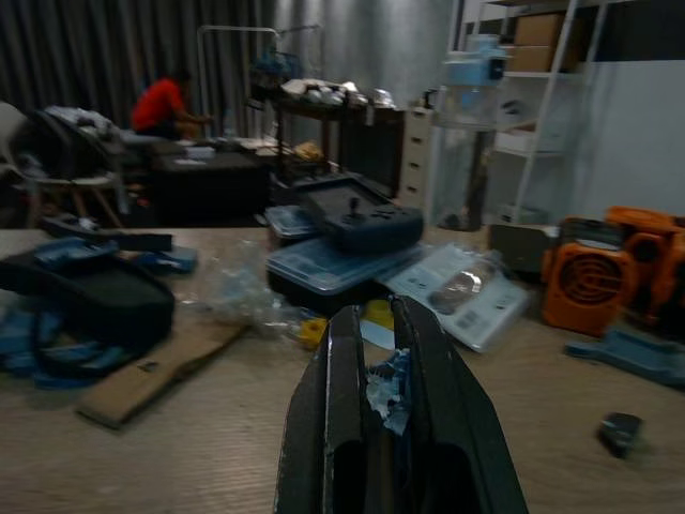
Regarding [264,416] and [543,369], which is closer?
[264,416]

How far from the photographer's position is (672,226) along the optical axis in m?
0.421

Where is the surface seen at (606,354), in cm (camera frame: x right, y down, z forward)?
(22.1, 8.8, 35.5)

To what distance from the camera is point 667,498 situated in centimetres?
24.1

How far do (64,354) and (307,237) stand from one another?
0.853 ft

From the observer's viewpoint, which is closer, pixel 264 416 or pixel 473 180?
pixel 264 416

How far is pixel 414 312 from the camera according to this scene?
99 mm

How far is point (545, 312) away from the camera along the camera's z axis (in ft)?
1.328

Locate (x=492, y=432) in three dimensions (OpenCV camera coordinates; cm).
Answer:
(2.5, 3.0, 6.9)

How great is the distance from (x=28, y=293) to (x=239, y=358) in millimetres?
212

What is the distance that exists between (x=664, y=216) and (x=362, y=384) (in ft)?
1.648

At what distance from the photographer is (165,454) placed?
10.05 inches

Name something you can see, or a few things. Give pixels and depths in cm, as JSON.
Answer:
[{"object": "small blue-white crumpled scrap", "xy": [387, 392], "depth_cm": 8.4}]

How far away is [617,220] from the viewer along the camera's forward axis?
17.43 inches

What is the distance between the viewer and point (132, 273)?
410mm

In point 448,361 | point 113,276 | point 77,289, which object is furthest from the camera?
point 113,276

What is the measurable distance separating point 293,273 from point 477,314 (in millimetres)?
174

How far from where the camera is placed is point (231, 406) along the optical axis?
294 mm
